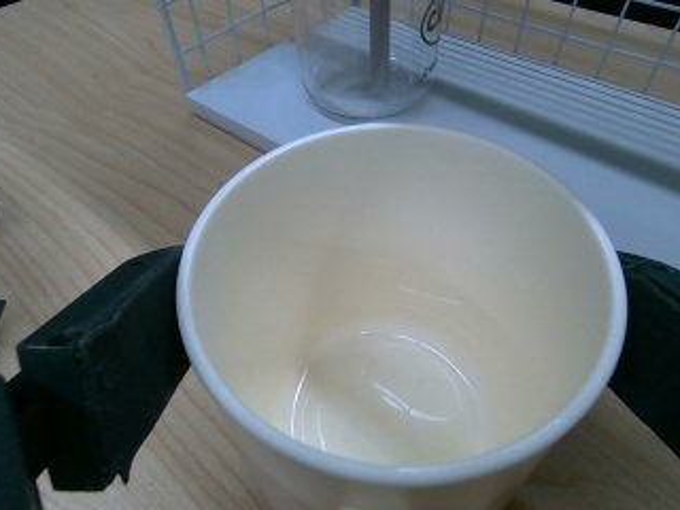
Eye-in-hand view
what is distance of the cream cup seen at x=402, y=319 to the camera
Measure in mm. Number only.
151
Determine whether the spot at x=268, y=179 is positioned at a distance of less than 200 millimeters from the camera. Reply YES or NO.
YES
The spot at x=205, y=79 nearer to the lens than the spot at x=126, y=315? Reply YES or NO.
NO
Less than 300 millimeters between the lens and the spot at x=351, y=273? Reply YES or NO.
YES
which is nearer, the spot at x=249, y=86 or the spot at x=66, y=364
spot at x=66, y=364
